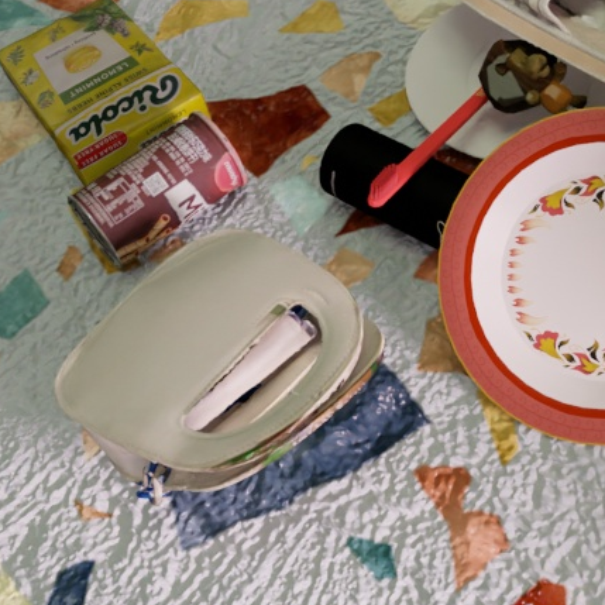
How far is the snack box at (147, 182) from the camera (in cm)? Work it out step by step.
Edges: (89, 244), (232, 146)
Actual size: about 13.6 cm
Size in the image = sqrt((232 - 89)^2 + (244 - 146)^2) = 173 px
Focal length: about 1290 px
Distance from the camera = focal length * actual size / size in the image = 1290 * 13.6 / 173 = 101.4 cm
